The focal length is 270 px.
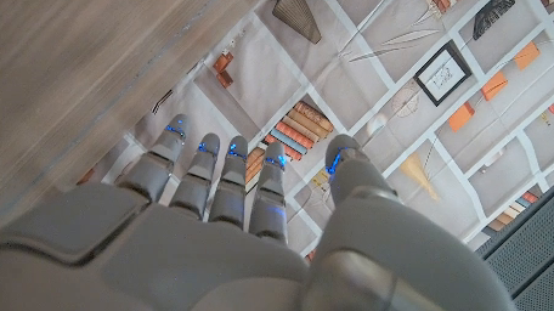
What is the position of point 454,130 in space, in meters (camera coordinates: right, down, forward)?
(0.440, -0.057, 0.751)

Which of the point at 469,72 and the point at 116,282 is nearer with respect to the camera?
the point at 116,282

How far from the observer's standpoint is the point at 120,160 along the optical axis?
58.4 cm

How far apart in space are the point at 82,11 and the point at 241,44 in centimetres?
47.7

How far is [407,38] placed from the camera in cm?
68.0

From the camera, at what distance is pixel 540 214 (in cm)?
157.6

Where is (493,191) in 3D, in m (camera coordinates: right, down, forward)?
(0.572, 0.090, 0.811)

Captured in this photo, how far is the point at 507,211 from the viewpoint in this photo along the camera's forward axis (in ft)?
2.733

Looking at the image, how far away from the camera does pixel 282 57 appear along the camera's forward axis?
626mm

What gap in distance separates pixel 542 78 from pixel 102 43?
0.976 m

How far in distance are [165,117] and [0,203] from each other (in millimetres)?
353

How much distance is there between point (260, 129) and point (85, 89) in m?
0.437

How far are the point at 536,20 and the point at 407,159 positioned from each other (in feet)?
1.361

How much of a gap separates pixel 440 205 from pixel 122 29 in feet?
2.735

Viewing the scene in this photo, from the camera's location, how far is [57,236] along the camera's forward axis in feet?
0.172

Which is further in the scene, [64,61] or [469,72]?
[469,72]

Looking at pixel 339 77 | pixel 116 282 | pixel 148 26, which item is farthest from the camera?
pixel 339 77

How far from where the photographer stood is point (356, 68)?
2.190 feet

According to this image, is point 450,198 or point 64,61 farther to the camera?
point 450,198

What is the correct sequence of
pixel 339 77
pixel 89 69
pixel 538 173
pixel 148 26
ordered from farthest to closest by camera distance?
1. pixel 538 173
2. pixel 339 77
3. pixel 148 26
4. pixel 89 69

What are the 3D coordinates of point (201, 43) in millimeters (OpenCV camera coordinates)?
(-134, -181, 459)

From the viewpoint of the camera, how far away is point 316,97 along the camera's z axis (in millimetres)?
660

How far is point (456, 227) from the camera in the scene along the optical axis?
81.2cm
